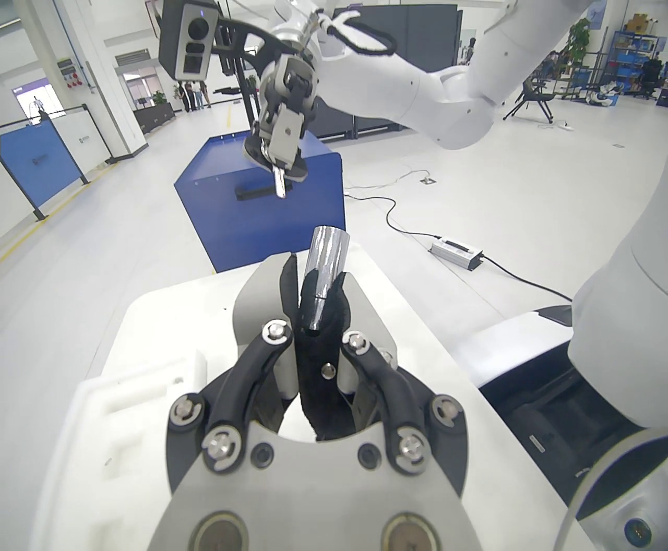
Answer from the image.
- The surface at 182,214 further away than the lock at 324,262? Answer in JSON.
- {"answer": true}
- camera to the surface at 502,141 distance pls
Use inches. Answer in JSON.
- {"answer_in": 123.5}
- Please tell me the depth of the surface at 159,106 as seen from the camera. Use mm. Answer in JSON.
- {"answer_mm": 5720}
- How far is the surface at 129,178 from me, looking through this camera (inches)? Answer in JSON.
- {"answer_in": 151.8}
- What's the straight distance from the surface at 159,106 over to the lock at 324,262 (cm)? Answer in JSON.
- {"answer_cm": 796.6}
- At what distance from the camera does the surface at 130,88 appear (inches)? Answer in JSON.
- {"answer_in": 208.8}
